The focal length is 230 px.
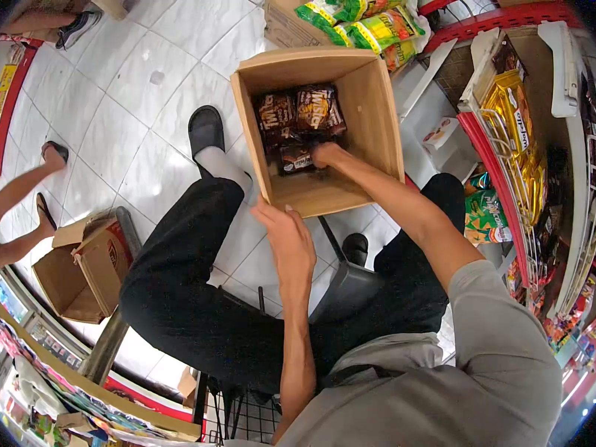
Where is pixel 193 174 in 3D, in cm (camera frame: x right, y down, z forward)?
(-36.6, -17.2, 73.1)

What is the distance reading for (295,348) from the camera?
349 mm

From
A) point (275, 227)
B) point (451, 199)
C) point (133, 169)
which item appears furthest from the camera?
point (133, 169)

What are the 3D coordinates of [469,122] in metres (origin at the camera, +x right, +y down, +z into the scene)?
(0.284, -0.165, 0.271)

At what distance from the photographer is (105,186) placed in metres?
0.68

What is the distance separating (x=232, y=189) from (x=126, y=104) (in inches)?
23.02

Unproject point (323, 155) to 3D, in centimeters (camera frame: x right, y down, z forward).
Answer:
(5.6, -15.2, 49.2)

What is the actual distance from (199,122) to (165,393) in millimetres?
1954

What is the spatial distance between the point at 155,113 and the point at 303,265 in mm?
747

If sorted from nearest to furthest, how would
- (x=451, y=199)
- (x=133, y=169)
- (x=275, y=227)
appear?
(x=275, y=227)
(x=451, y=199)
(x=133, y=169)

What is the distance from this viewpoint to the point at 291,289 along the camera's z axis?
1.172 ft

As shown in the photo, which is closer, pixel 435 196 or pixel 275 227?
pixel 275 227

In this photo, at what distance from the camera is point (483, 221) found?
66.4 centimetres

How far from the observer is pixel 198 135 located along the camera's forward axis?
67.3cm

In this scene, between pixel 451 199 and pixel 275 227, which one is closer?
pixel 275 227

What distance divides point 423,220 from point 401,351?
289mm

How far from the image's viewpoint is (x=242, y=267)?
92.2cm

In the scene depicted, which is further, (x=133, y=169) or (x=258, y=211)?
(x=133, y=169)

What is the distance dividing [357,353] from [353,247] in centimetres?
54.6

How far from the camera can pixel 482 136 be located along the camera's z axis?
27.3 centimetres

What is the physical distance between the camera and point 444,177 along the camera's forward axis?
0.53 metres

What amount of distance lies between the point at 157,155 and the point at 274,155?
43.8cm

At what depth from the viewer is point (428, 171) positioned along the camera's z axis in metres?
0.68
